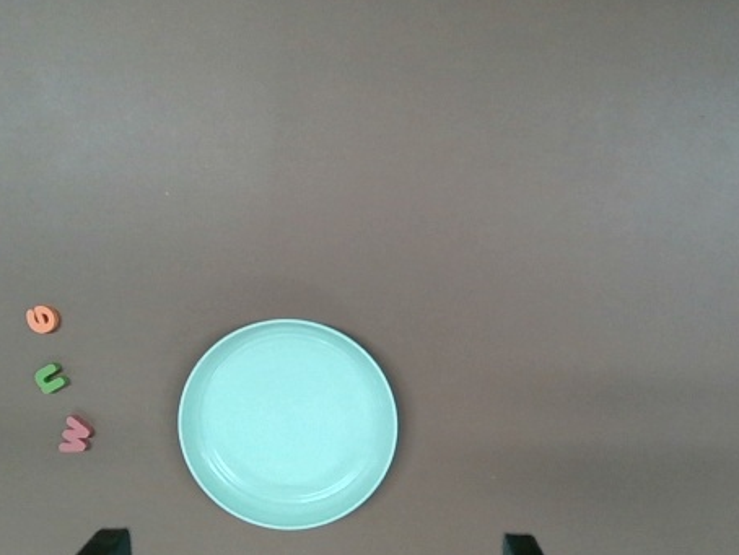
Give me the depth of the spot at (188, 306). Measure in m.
0.578 m
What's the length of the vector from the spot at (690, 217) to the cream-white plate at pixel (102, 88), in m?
I can't spot any cream-white plate.
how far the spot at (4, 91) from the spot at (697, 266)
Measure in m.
0.639 m
